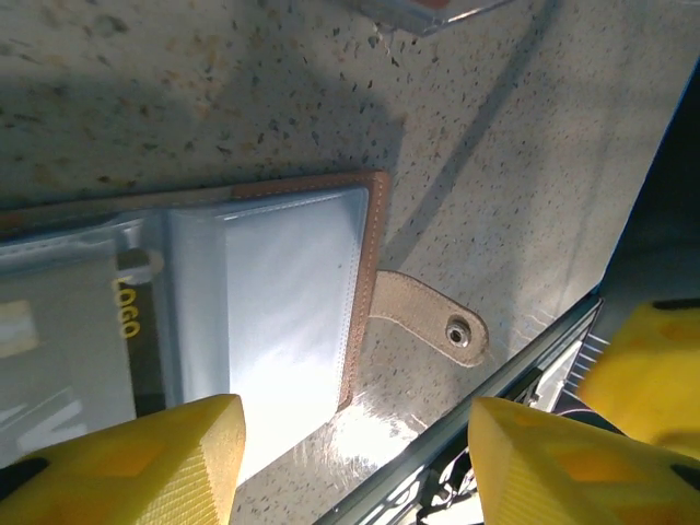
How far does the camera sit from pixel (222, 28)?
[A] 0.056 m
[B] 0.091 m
B
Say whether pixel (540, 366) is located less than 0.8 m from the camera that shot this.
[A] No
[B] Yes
B
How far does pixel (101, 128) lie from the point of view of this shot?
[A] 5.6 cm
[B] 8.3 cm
B
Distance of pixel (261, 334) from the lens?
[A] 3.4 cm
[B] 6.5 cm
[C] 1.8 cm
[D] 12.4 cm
D
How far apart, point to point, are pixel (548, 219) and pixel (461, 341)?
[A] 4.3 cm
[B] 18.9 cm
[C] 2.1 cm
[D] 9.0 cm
B
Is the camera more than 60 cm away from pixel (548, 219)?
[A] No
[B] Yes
A
